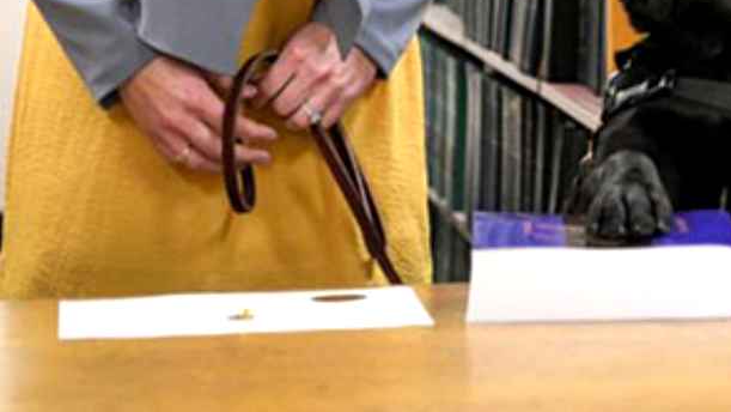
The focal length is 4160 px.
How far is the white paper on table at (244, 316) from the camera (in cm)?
362.1
